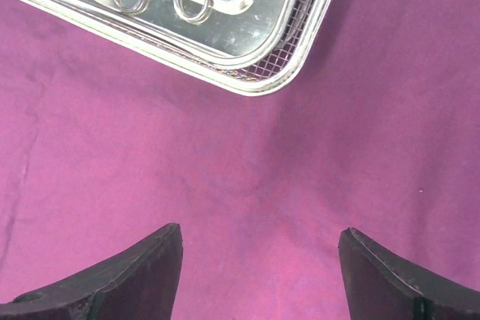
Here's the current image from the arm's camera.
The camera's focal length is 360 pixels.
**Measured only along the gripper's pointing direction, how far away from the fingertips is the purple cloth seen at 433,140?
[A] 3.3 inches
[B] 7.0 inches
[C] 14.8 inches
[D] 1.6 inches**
[A]

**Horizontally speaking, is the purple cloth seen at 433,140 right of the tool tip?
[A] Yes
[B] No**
[A]

